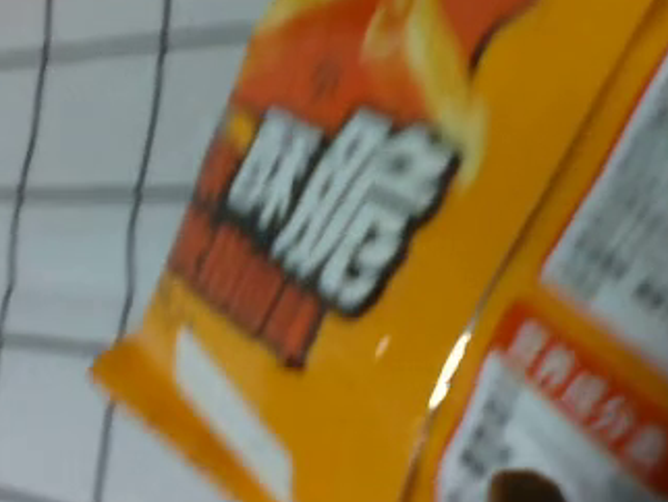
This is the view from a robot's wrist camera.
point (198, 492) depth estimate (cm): 27.4
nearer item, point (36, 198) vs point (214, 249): point (214, 249)
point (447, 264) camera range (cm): 15.0
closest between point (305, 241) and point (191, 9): point (305, 241)
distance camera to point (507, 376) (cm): 14.1
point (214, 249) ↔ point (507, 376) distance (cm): 6.6
